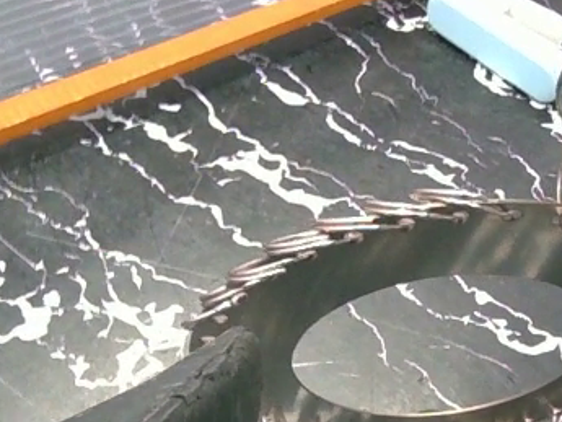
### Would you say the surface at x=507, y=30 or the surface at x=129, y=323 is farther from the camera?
The surface at x=507, y=30

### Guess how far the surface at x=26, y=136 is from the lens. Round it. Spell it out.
Forty centimetres

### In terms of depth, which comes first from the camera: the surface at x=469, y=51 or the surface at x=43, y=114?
The surface at x=43, y=114

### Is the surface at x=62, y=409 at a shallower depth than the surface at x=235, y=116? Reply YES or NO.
YES

